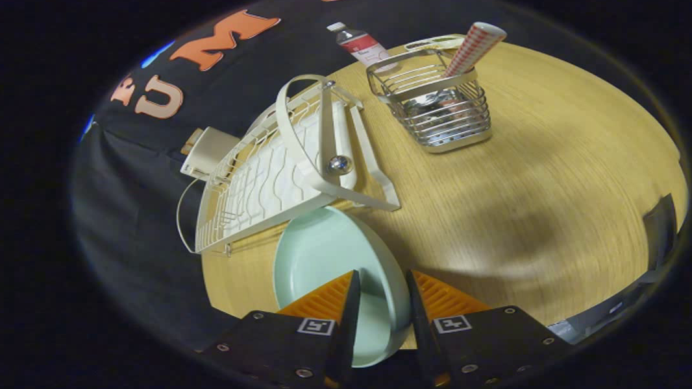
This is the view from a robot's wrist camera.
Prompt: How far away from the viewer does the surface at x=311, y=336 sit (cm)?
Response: 6.2 cm

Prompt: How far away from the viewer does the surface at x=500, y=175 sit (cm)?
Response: 13.5 cm

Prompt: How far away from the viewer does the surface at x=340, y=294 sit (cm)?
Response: 10.7 cm

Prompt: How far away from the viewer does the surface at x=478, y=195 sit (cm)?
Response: 14.6 cm

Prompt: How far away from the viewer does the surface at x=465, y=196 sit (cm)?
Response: 15.3 cm

